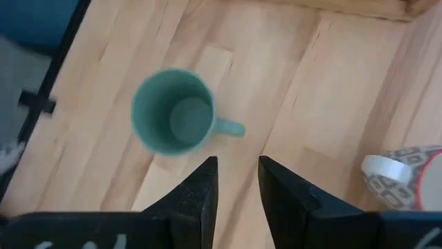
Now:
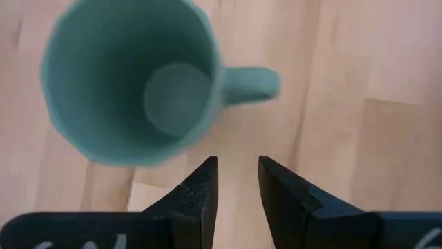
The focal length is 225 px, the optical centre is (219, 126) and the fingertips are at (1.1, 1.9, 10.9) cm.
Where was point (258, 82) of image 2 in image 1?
[232, 129]
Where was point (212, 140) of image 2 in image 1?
[206, 149]
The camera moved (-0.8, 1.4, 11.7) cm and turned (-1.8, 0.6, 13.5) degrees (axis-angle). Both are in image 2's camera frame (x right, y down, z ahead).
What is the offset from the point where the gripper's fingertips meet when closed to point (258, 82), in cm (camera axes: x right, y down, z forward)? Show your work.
Match in image 1: (232, 129)
Lens distortion: small
Corrected for the turn = (232, 129) rotated by (1.8, -0.6, -13.5) degrees = (229, 119)
Disparity in y = 119 - 82 = 37 px
Pixels from centre = 119 - 126 = -7 px
Depth = (focal length * move down - pixels from centre * move ahead) / disparity = (225 * 1.4 - (-7) * 11.7) / 37 = (315 - (-81.9)) / 37 = 396.9 / 37 = 10.7 cm
Right of the camera = (x - centre x) * depth / focal length = (258 - 219) * 10.7 / 225 = 1.9 cm
Down from the camera = (y - centre y) * depth / focal length = (82 - 126) * 10.7 / 225 = -2.1 cm
From the fingertips = (right, down, depth) - fingertips = (1.9, -2.1, 10.7) - (1.1, 1.9, 10.9) = (0.8, -4.0, -0.2) cm
Is that point where the fingertips would close? no
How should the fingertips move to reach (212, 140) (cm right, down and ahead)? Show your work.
Match in image 1: (206, 149)
Lens distortion: small
Corrected for the turn = (206, 149) rotated by (1.8, -0.6, -13.5) degrees = (209, 145)
Disparity in y = 145 - 140 = 5 px, too small to triangulate
Estimated depth ≈ 19.1 cm
Right of the camera = (x - centre x) * depth / focal length = (212 - 219) * 19.1 / 225 = -0.6 cm
Down from the camera = (y - centre y) * depth / focal length = (140 - 126) * 19.1 / 225 = 1.2 cm
From the fingertips = (right, down, depth) - fingertips = (-0.6, 1.2, 19.1) - (1.1, 1.9, 10.9) = (-1.7, -0.7, 8.2) cm
Is that point where the fingertips would close? no
